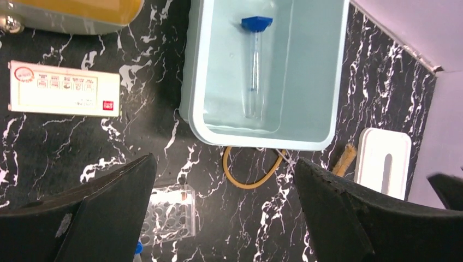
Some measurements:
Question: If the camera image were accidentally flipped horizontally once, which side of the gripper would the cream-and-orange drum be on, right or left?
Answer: right

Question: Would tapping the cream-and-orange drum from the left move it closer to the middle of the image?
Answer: yes

